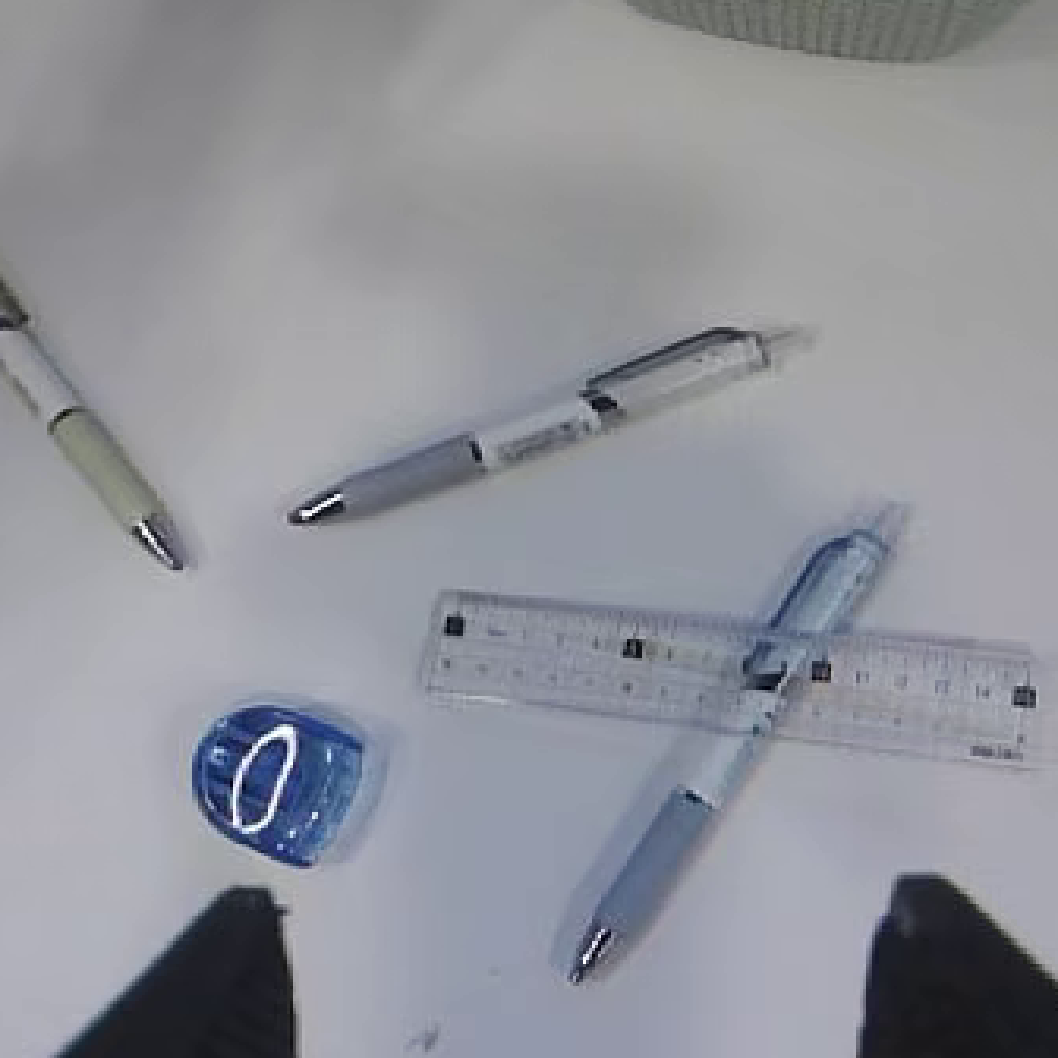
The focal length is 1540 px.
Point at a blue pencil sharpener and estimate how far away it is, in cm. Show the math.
Location: (278, 773)
Endpoints: (202, 739), (354, 815)
Span in pixels = sqrt((354 - 202)**2 + (815 - 739)**2) = 170 px
Real span ~ 4.3 cm
Distance from the camera = focal length * real span / span in pixels = 1540 * 4.3 / 170 = 39.0 cm
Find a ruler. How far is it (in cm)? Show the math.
Location: (914, 694)
Endpoints: (428, 641), (1045, 709)
Span in pixels = sqrt((1045 - 428)**2 + (709 - 641)**2) = 621 px
Real span ~ 16.2 cm
Distance from the camera = focal length * real span / span in pixels = 1540 * 16.2 / 621 = 40.2 cm
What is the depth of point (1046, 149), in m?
0.432
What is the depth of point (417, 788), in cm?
40.8
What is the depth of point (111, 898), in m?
0.409
